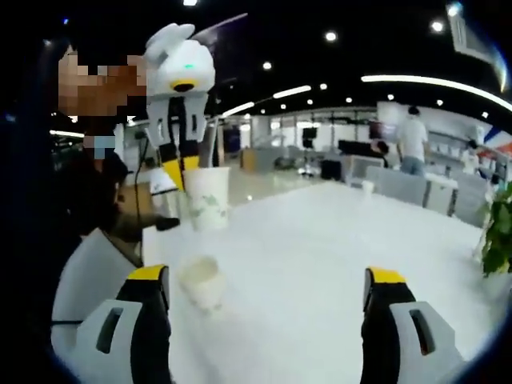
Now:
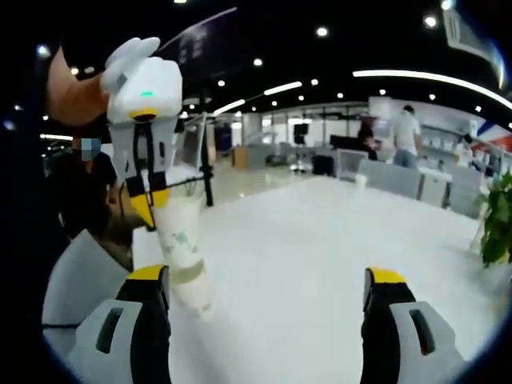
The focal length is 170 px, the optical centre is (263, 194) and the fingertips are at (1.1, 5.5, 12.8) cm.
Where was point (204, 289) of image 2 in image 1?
[217, 288]
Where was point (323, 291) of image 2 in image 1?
[327, 294]
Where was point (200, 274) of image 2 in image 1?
[214, 274]
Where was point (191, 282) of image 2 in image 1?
[206, 282]
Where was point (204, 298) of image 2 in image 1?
[216, 297]
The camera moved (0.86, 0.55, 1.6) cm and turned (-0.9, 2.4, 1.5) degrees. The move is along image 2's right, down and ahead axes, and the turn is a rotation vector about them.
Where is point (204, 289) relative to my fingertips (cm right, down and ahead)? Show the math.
Match in image 1: (217, 288)
Lens distortion: too large to triangulate
Depth by eye ~ 21.5 cm
Right of the camera ~ -8.9 cm
Down from the camera ~ 14.3 cm
Offset = (right, down, depth) - fingertips = (-8.9, 14.3, 21.5) - (1.1, 5.5, 12.8) = (-10.0, 8.8, 8.7) cm
Is that point where the fingertips would close? no
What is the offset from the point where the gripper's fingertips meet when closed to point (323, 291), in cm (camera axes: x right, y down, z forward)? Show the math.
Match in image 1: (327, 294)
Lens distortion: too large to triangulate
Depth by eye ~ 27.6 cm
Right of the camera ~ 11.7 cm
Down from the camera ~ 18.9 cm
Offset = (right, down, depth) - fingertips = (11.7, 18.9, 27.6) - (1.1, 5.5, 12.8) = (10.6, 13.4, 14.8) cm
Is that point where the fingertips would close? no
